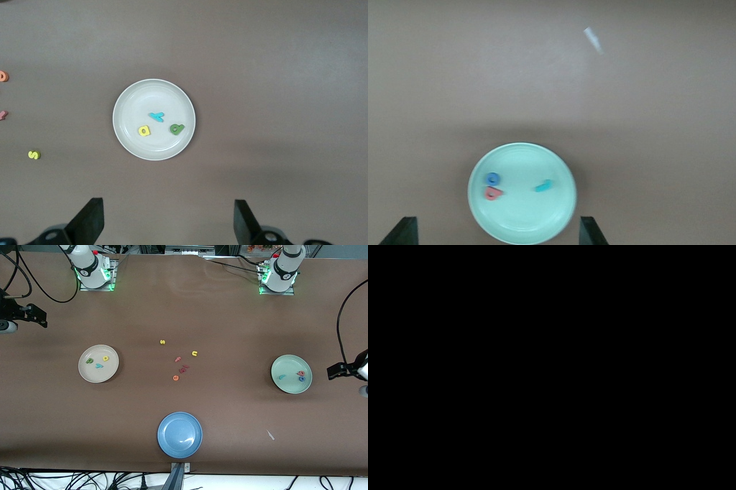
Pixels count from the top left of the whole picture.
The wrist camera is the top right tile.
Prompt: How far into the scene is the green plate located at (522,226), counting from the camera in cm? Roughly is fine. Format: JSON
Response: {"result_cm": 54}

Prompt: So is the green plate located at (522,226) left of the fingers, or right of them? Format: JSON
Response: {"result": "right"}

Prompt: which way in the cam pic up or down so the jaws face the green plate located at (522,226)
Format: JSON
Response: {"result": "down"}

